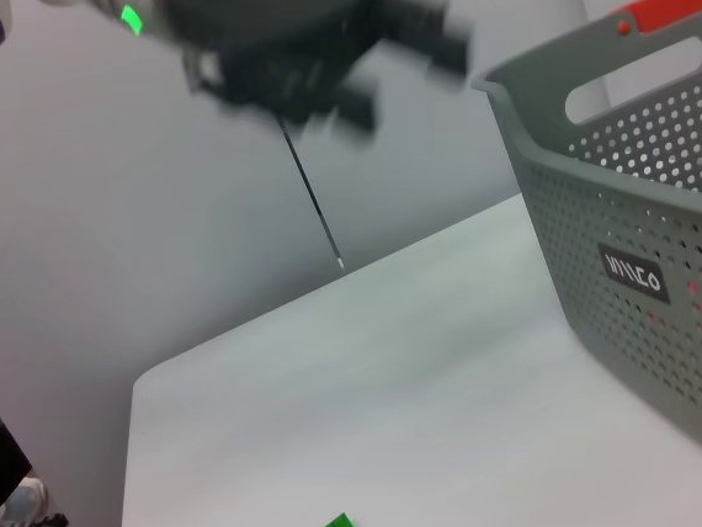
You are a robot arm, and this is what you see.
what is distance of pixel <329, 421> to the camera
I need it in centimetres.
54.3 centimetres
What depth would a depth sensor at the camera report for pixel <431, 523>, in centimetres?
40.9 centimetres
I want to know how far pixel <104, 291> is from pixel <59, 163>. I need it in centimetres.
13.4 centimetres
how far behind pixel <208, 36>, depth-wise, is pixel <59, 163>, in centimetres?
29.6 centimetres
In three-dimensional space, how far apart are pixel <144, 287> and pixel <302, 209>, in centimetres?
18.1 centimetres
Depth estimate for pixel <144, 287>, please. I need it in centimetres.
77.0 centimetres
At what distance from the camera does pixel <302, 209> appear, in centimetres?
79.0 centimetres
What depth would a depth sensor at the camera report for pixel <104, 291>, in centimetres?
76.1 centimetres
